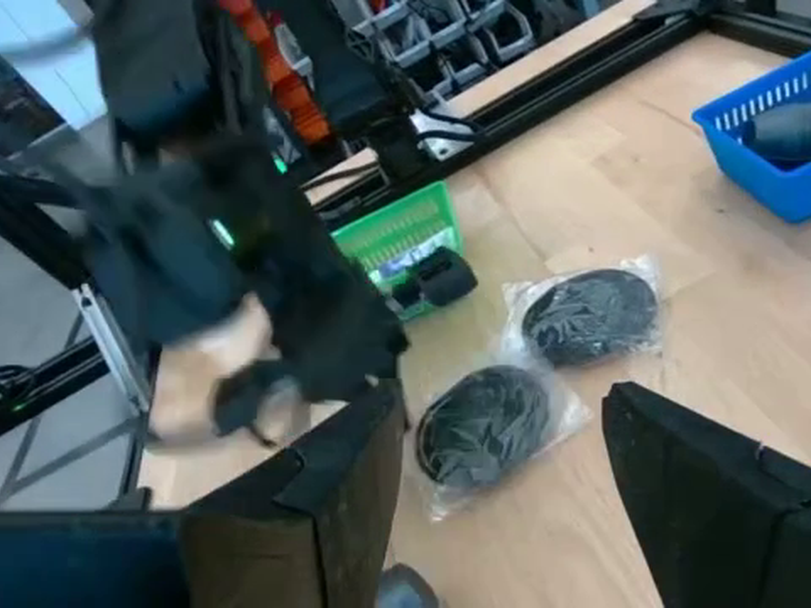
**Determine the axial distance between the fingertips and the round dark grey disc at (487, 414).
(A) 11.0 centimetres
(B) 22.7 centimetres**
B

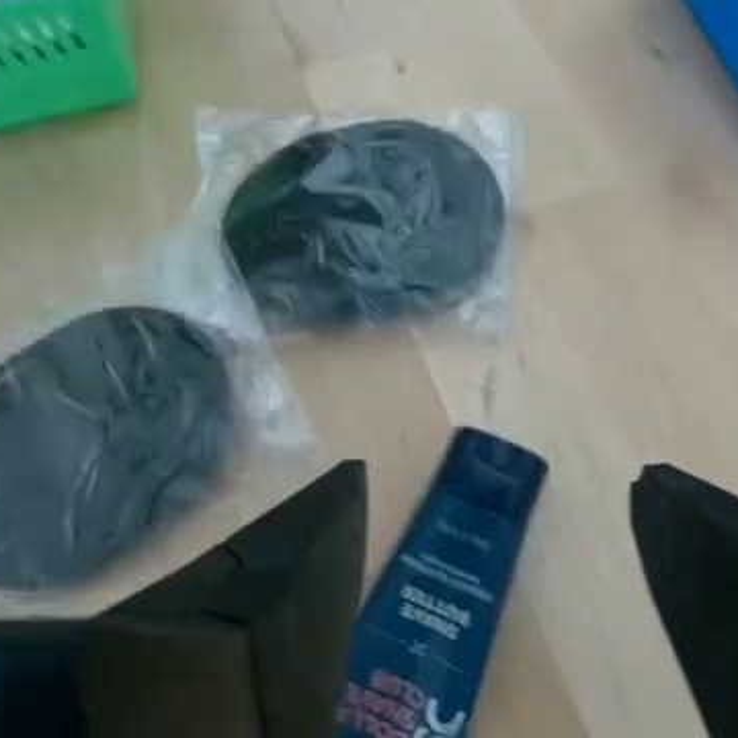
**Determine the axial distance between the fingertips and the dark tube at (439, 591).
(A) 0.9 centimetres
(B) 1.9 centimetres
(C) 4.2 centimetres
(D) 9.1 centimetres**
C

